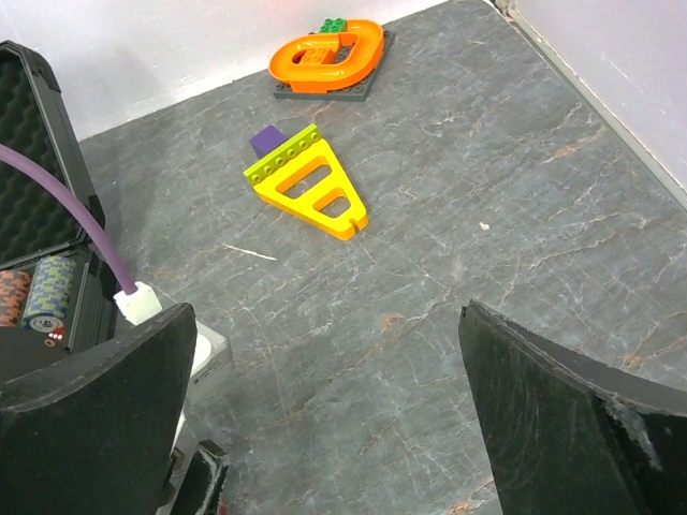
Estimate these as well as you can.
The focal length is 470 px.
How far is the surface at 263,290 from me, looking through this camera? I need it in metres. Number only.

0.445

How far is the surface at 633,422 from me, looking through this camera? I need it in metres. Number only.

0.065

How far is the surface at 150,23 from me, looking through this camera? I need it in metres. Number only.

0.602

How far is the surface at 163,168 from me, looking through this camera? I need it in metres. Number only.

0.587

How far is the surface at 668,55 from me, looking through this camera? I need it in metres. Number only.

0.416

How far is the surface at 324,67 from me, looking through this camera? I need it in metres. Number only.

0.570

